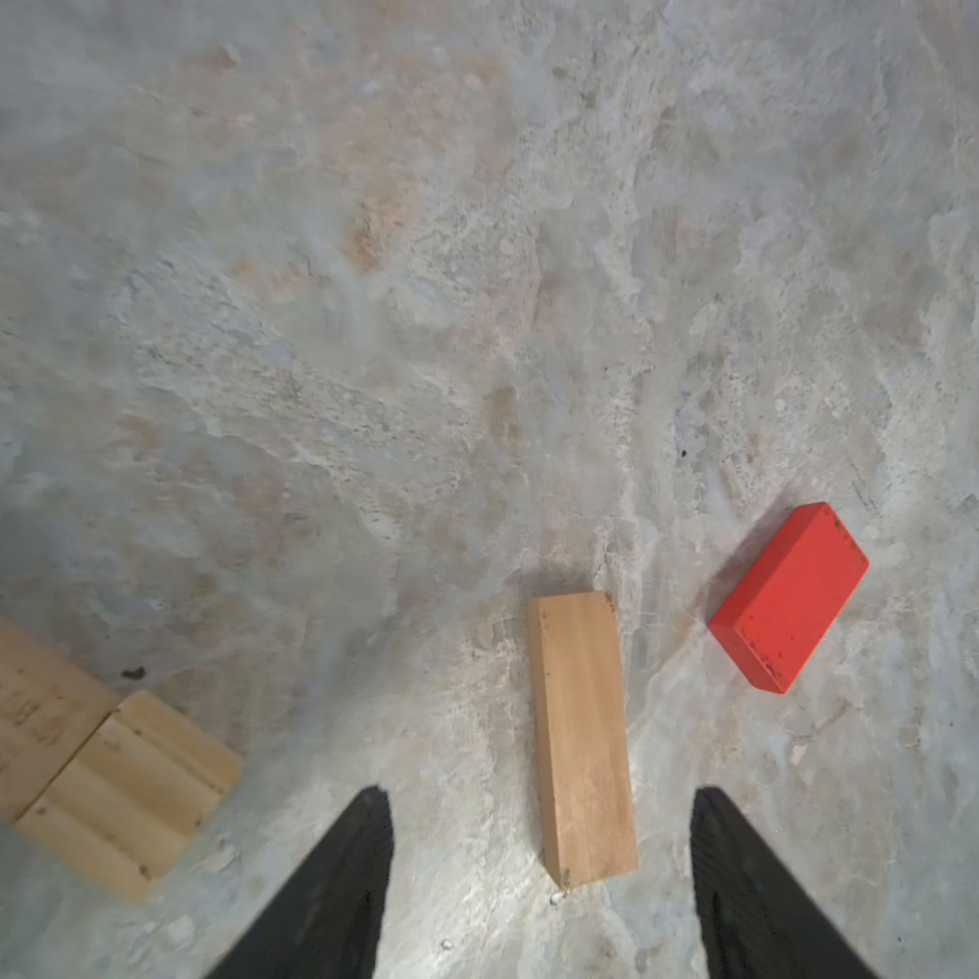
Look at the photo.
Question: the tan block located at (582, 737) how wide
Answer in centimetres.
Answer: 2.7

